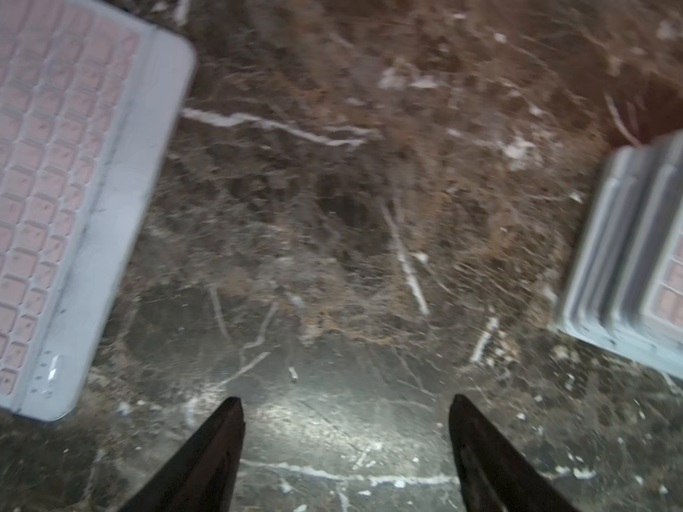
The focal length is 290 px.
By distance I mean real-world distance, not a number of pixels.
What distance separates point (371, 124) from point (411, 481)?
10.36 inches

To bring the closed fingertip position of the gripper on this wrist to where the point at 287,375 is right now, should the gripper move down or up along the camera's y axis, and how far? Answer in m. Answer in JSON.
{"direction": "down", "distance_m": 0.034}

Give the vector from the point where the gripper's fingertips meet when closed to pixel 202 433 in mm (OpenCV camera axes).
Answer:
(-38, -4, -19)

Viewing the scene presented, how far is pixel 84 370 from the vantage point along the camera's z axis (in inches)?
7.74

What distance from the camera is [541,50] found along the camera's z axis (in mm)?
232

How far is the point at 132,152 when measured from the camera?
191 millimetres

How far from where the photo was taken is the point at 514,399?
0.242m

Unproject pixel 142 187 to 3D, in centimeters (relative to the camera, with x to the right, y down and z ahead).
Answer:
(-13.3, -4.3, 19.3)

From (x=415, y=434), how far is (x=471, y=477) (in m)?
0.166

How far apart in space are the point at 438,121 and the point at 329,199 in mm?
104

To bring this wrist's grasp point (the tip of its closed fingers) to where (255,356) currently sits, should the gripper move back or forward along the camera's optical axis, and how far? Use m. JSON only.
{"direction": "forward", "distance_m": 0.115}

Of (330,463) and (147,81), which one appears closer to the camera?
(147,81)

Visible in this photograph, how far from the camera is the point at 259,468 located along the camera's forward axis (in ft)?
0.708

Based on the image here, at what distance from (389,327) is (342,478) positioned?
113 millimetres

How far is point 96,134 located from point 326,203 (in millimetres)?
157

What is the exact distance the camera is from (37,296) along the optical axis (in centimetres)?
18.9

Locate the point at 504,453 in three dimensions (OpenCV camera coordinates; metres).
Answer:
(0.040, 0.045, 0.070)

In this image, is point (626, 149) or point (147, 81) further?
point (626, 149)

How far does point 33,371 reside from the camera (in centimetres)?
19.1

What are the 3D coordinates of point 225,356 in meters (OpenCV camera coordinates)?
(-0.083, 0.067, 0.209)

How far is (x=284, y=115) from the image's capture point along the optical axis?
207 millimetres

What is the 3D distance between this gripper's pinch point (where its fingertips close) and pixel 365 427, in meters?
0.150

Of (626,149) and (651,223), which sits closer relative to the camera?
(651,223)

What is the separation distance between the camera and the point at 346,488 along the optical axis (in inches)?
8.86

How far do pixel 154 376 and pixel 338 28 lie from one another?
27.0cm
